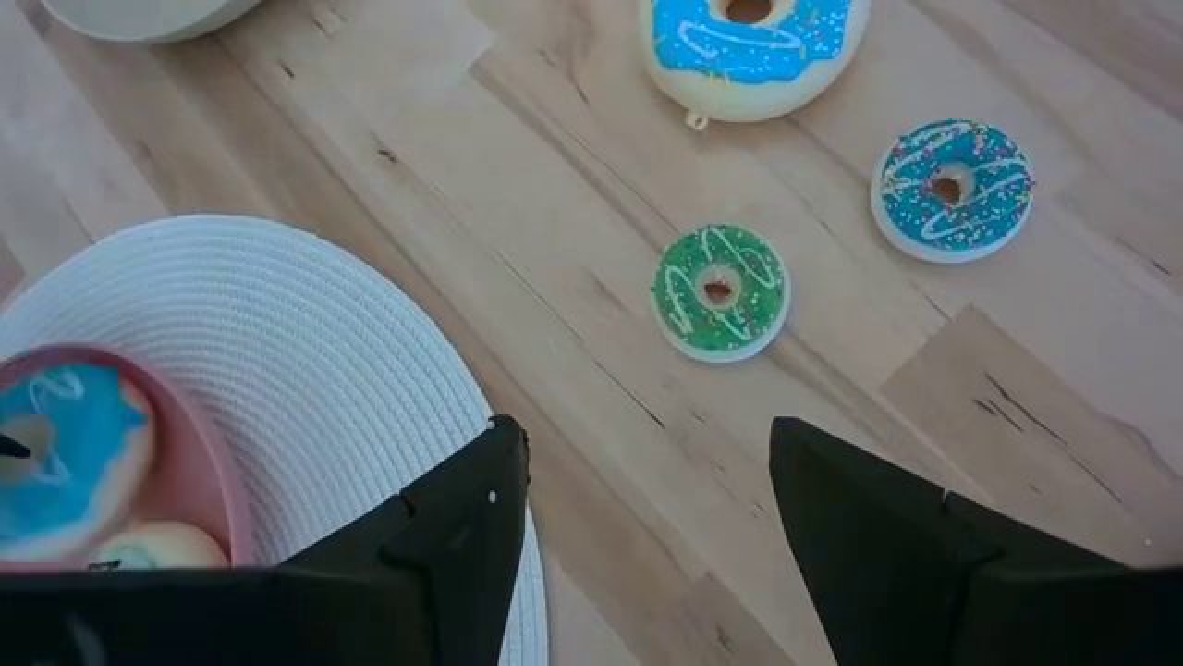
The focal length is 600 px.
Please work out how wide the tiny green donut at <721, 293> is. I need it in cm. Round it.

approx. 5 cm

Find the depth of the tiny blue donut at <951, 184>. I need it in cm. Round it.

approx. 20 cm

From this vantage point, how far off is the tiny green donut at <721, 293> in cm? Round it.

approx. 21 cm

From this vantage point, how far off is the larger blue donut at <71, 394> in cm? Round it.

approx. 25 cm

